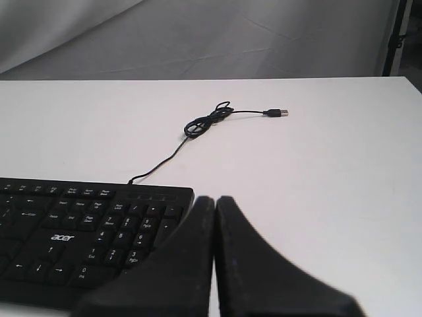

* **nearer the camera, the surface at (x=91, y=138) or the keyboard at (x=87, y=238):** the keyboard at (x=87, y=238)
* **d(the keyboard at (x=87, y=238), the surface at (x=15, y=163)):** 22.0 centimeters
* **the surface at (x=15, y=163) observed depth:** 44.6 centimeters
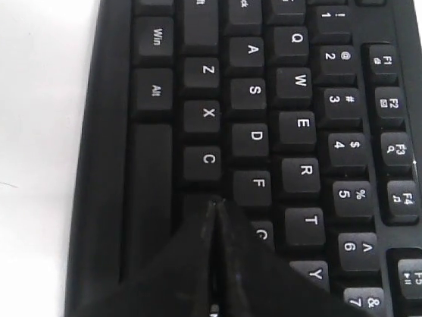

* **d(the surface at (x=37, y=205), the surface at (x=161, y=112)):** 6.5 centimeters
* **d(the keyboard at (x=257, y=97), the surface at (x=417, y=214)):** 7.7 centimeters
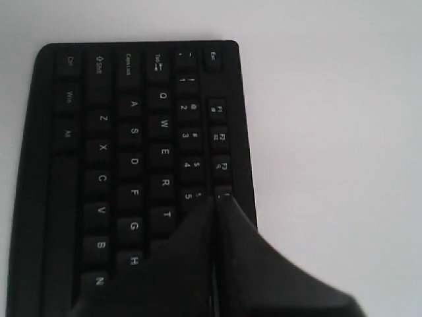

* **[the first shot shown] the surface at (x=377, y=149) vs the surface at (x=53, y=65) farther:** the surface at (x=53, y=65)
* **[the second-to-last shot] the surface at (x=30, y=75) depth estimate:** 17.2 centimeters
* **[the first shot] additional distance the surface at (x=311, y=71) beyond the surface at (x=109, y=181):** 62.3 centimeters
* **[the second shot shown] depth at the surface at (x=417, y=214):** 14.6 centimeters
